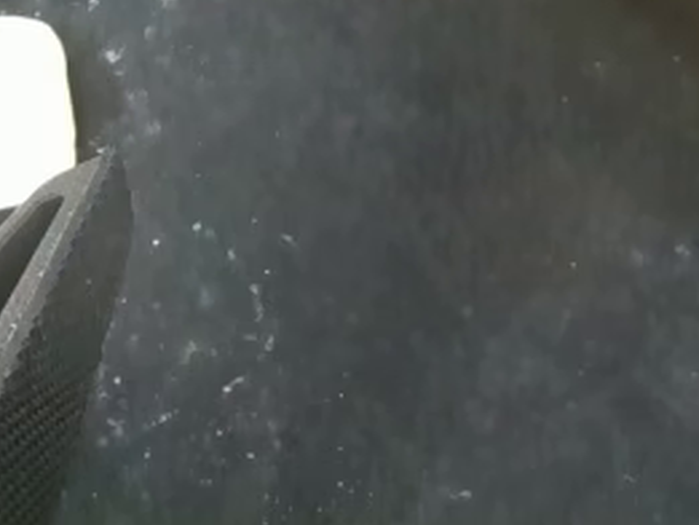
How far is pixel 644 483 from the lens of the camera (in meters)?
0.256

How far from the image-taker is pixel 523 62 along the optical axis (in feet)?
0.873

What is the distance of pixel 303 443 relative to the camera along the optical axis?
277 mm

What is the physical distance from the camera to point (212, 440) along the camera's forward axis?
28.3 cm

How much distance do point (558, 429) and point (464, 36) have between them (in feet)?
0.408

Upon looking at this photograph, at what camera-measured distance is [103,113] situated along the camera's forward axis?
0.966 feet

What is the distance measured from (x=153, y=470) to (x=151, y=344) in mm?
41

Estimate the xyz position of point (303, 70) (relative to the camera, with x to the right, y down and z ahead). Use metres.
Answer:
(-0.014, -0.062, 0.281)

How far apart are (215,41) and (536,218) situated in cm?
12.0

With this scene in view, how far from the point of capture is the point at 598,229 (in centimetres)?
26.0

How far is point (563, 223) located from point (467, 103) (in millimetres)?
48

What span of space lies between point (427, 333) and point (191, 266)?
80mm

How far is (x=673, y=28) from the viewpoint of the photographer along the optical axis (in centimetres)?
25.7

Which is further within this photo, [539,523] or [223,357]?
[223,357]

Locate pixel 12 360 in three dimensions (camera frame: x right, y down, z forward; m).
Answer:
(-0.034, 0.010, 0.090)

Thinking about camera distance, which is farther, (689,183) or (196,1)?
(196,1)

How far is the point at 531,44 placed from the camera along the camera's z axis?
0.871 feet

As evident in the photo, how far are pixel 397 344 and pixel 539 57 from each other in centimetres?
9.9

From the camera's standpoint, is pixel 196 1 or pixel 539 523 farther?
pixel 196 1

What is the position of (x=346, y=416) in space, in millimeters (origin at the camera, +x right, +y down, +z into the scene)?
(-1, 48, 275)

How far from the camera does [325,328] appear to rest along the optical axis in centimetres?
27.7
